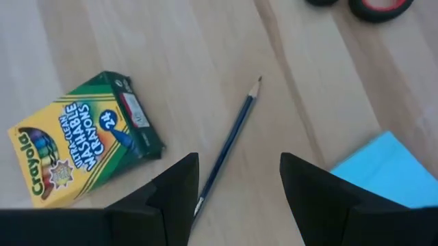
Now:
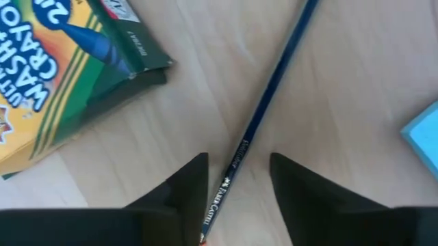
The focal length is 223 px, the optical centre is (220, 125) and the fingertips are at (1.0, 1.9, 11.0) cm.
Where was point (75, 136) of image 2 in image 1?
[103, 186]
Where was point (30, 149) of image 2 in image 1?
[77, 192]
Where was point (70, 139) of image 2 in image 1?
[100, 188]
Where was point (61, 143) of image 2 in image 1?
[94, 190]
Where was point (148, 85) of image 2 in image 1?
[150, 159]
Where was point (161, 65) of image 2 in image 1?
[157, 150]
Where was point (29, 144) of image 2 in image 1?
[79, 189]
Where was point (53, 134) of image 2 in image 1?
[92, 184]
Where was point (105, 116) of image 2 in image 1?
[122, 176]
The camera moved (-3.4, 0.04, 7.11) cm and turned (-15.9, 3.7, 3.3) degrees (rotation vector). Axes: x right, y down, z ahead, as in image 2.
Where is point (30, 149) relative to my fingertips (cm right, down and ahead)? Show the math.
In image 1: (77, 192)
Lens distortion: small
Corrected for the turn = (77, 192) rotated by (15.9, -3.7, -3.3) degrees = (66, 138)
Shift in x = 66 - 30 = 36 px
Pixels from centre = 66 - 220 = -154 px
Depth = (focal length * move right - pixels from centre * move ahead) / shift = (223 * (-3.4) - (-154) * 7.11) / 36 = (-758.2 - (-1094.94)) / 36 = 336.74 / 36 = 9.4 cm
Right of the camera: about -8.2 cm
Down from the camera: about 1.1 cm
Offset = (right, down, depth) - fingertips = (-8.2, 1.1, 9.4) - (1.0, 1.9, 11.0) = (-9.2, -0.8, -1.6) cm
Is that point where the fingertips would close? no
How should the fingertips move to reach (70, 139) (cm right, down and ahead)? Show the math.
In image 1: (100, 188)
Lens distortion: small
Corrected for the turn = (100, 188) rotated by (15.9, -3.7, -3.3) degrees = (88, 133)
Shift in x = 88 - 70 = 18 px
Pixels from centre = 88 - 220 = -132 px
Depth = (focal length * move right - pixels from centre * move ahead) / shift = (223 * (-3.4) - (-132) * 7.11) / 18 = (-758.2 - (-938.52)) / 18 = 180.32 / 18 = 10.0 cm
Right of the camera = (x - centre x) * depth / focal length = (70 - 220) * 10.0 / 223 = -6.7 cm
Down from the camera = (y - centre y) * depth / focal length = (139 - 125) * 10.0 / 223 = 0.6 cm
Offset = (right, down, depth) - fingertips = (-6.7, 0.6, 10.0) - (1.0, 1.9, 11.0) = (-7.7, -1.3, -1.0) cm
Is that point where the fingertips would close? no
